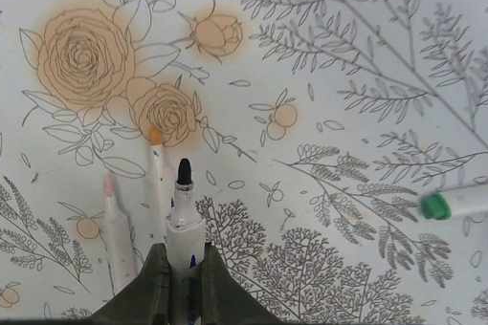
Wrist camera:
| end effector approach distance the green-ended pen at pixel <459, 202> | 0.03 m |
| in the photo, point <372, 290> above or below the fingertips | below |
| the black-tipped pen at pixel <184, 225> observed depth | 0.12 m |
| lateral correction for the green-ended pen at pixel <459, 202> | 0.12 m to the right |
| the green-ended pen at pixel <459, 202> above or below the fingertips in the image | above |
